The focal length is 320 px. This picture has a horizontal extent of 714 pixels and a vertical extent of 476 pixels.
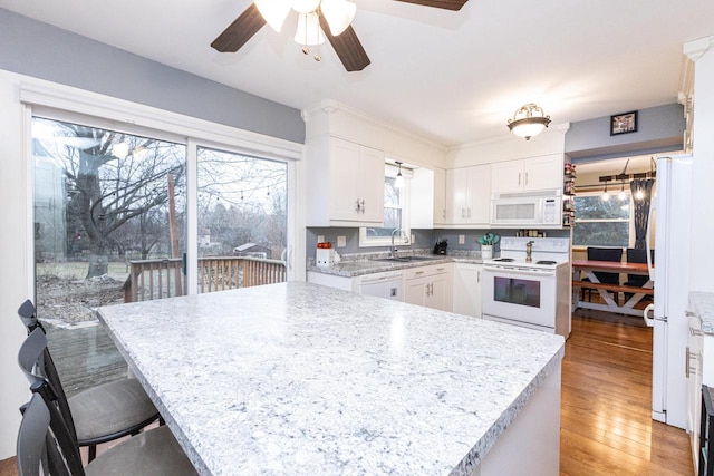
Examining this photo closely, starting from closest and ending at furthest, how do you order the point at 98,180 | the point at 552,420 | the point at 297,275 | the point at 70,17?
the point at 552,420 → the point at 70,17 → the point at 98,180 → the point at 297,275

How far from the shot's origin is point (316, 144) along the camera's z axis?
309cm

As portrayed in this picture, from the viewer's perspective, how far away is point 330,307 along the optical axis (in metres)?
1.52

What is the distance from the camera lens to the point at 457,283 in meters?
4.08

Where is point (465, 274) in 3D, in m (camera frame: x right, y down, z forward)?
(1.37, 0.46, 4.03)

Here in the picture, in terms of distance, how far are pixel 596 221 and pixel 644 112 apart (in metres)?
4.37

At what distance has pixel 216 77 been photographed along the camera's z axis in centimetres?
247

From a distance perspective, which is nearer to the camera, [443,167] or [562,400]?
[562,400]

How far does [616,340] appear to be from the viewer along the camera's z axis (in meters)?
3.74

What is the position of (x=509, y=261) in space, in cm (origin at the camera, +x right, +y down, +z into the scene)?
(184, 28, 387)

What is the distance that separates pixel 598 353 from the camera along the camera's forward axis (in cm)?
332

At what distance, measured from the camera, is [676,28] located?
1845 millimetres

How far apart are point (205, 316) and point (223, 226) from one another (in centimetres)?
153

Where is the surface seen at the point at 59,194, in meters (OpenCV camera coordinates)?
(-1.87, -0.27, 2.02)

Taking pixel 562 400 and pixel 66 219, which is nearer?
pixel 66 219

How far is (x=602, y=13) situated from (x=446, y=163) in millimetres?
2771

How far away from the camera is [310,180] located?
315 centimetres

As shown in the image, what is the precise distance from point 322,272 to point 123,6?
227 centimetres

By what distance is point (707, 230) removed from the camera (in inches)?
76.5

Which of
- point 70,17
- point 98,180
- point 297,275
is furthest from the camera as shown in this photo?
point 297,275

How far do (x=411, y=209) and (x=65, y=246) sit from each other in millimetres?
3616

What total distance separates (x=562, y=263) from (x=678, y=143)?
1515mm

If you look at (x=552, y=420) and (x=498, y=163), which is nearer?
(x=552, y=420)
